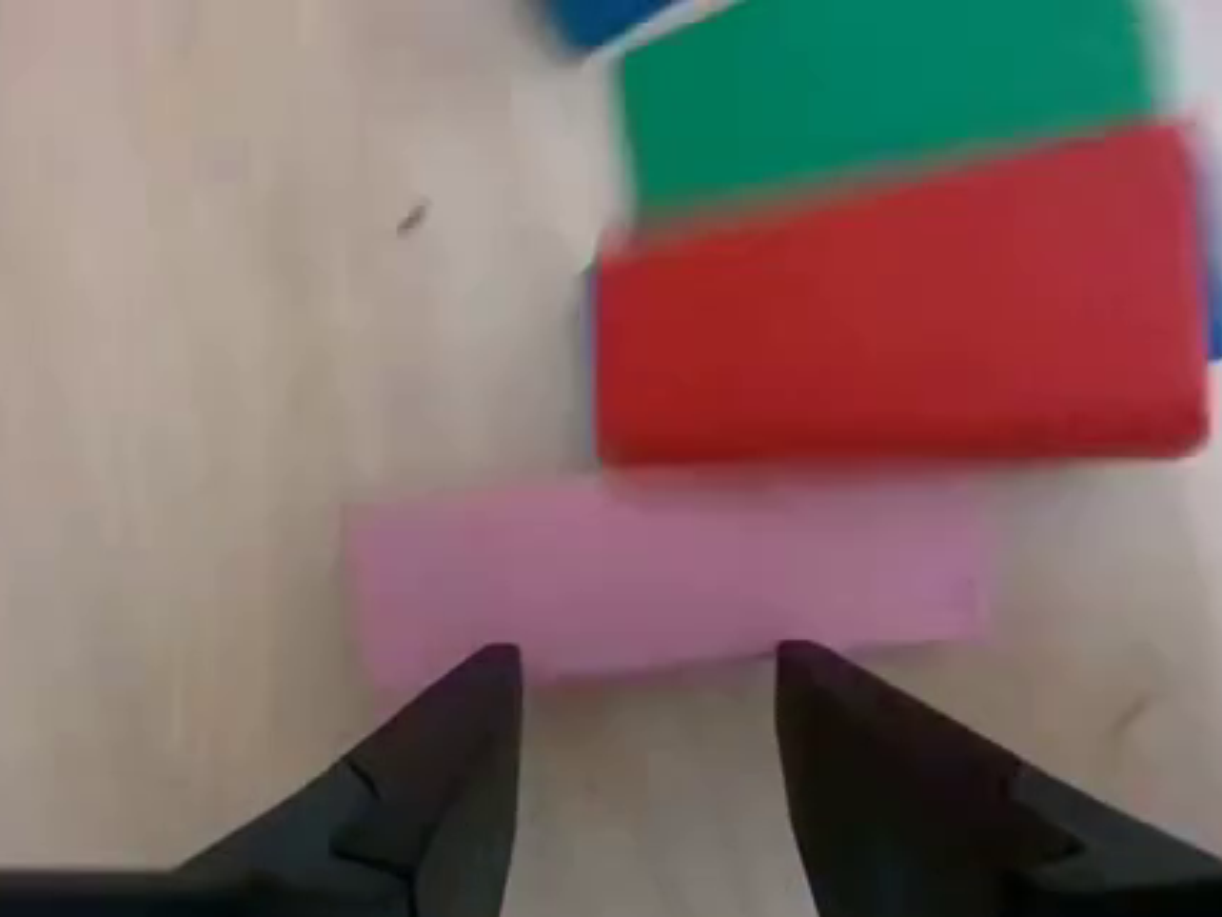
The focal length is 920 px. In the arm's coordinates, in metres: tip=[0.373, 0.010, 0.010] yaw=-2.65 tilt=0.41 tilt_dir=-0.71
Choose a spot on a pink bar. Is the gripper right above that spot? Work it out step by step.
Pink bar: pixel (660, 569)
Spot straight below the gripper: (658, 660)
Error right in the image ≈ 0.001 m
Error up in the image ≈ 0.012 m
Image right, in the arm's axes = (cos(yaw), sin(yaw)) = (cos(-2.65), sin(-2.65)) = (-0.882, -0.472)
Image up, in the arm's axes = (-sin(yaw), cos(yaw)) = (0.472, -0.882)
Move = error right × image right + error up × image up = 0.001 × (-0.882, -0.472) + 0.012 × (0.472, -0.882) = (0.005, -0.011) m
Goal = tip + move = (0.373, 0.010) + (0.005, -0.011) = (0.378, -0.001) m
Length of the move = √(0.005² + (-0.011)²) = 0.012 m
Lined up (within 0.02 m)? 0.012 < 0.02, so yes
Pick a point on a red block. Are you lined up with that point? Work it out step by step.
Red block: pixel (952, 312)
Spot straight below the gripper: (658, 660)
Error right in the image ≈ 0.032 m
Error up in the image ≈ 0.040 m
Image right, in the arm's axes = (cos(yaw), sin(yaw)) = (cos(-2.65), sin(-2.65)) = (-0.882, -0.472)
Image up, in the arm's axes = (-sin(yaw), cos(yaw)) = (0.472, -0.882)
Move = error right × image right + error up × image up = 0.032 × (-0.882, -0.472) + 0.040 × (0.472, -0.882) = (-0.009, -0.050) m
Goal = tip + move = (0.373, 0.010) + (-0.009, -0.050) = (0.364, -0.040) m
Length of the move = √((-0.009)² + (-0.050)²) = 0.051 m
Lined up (within 0.02 m)? 0.051 ≥ 0.02, so no
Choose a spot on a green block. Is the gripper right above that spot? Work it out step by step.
Green block: pixel (806, 89)
Spot straight below the gripper: (658, 660)
Error right in the image ≈ 0.019 m
Error up in the image ≈ 0.074 m
Image right, in the arm's axes = (cos(yaw), sin(yaw)) = (cos(-2.65), sin(-2.65)) = (-0.882, -0.472)
Image up, in the arm's axes = (-sin(yaw), cos(yaw)) = (0.472, -0.882)
Move = error right × image right + error up × image up = 0.019 × (-0.882, -0.472) + 0.074 × (0.472, -0.882) = (0.018, -0.074) m
Goal = tip + move = (0.373, 0.010) + (0.018, -0.074) = (0.391, -0.064) m
Length of the move = √(0.018² + (-0.074)²) = 0.076 m
Lined up (within 0.02 m)? 0.076 ≥ 0.02, so no
